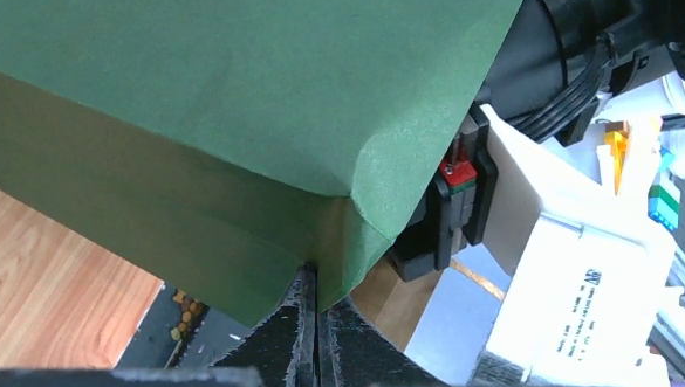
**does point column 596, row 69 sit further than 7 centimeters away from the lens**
yes

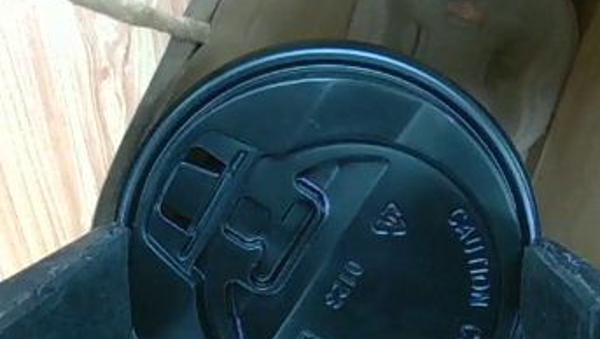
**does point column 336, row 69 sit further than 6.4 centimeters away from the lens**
yes

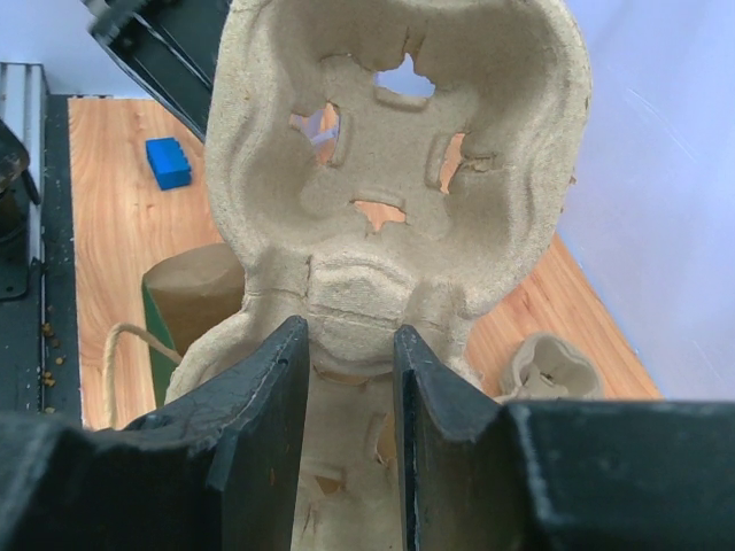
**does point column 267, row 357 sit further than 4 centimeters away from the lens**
yes

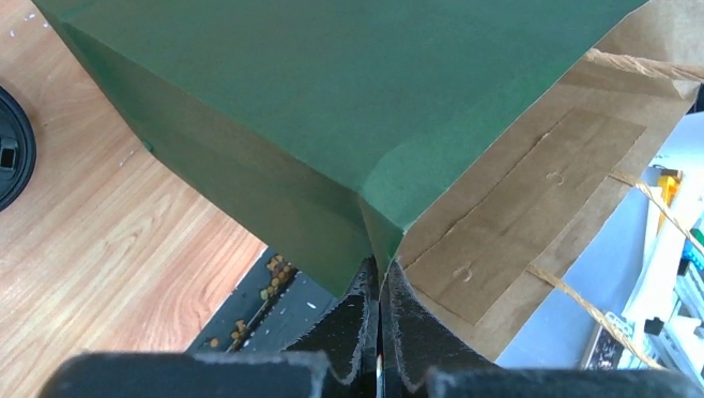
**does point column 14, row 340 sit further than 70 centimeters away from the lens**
no

